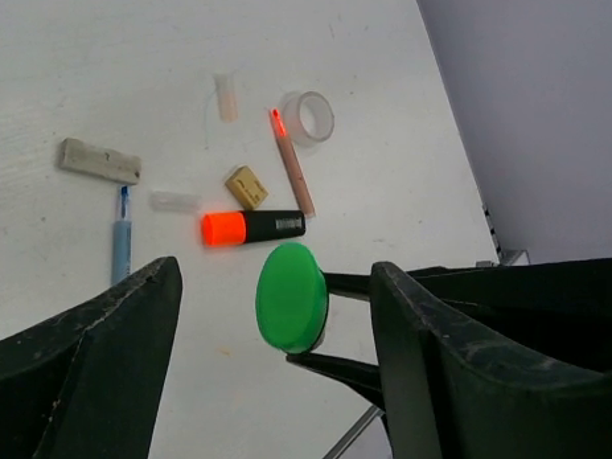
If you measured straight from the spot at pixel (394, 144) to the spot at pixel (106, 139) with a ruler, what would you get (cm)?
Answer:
34.3
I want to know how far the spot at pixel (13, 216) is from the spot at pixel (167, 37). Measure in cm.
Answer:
18.5
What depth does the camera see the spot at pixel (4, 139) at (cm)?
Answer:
31.9
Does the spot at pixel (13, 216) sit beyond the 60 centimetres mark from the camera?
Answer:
No
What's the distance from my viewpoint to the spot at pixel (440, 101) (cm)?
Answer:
68.4
